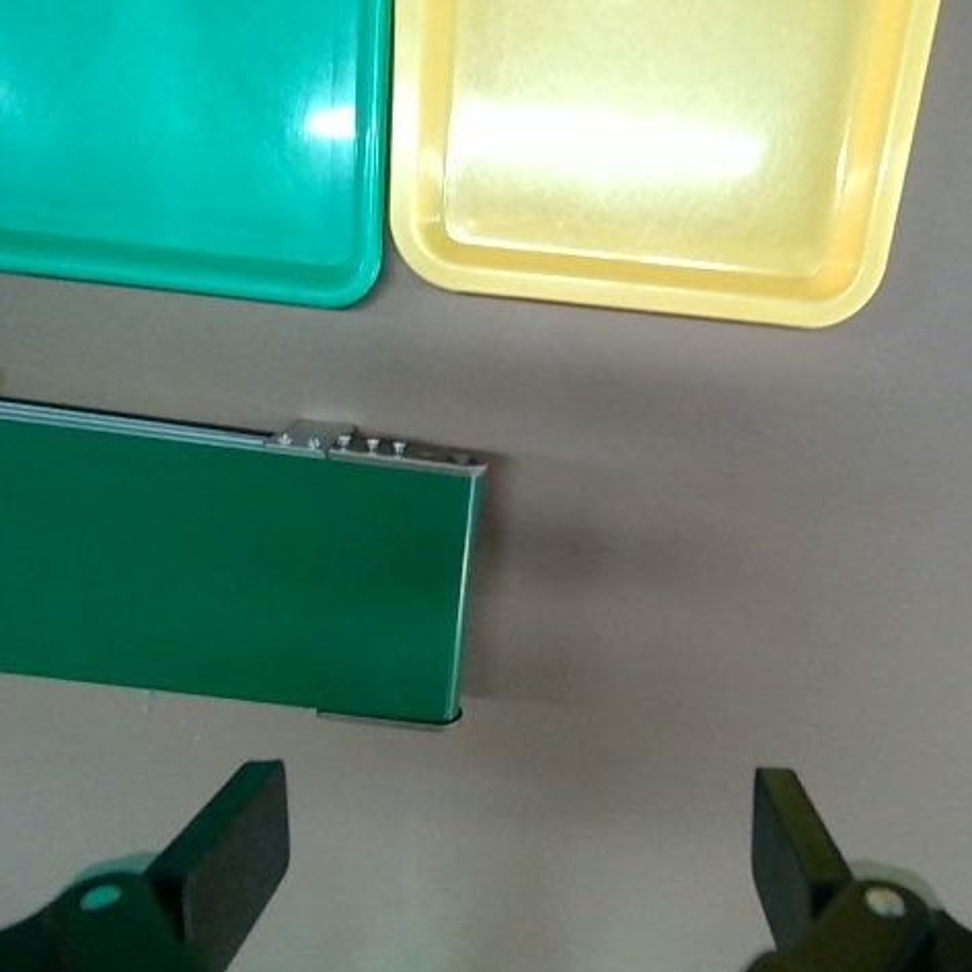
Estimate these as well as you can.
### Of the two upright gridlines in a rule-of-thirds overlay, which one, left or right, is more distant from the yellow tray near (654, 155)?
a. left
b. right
a.

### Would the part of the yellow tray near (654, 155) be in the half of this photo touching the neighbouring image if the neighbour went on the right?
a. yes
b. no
a.

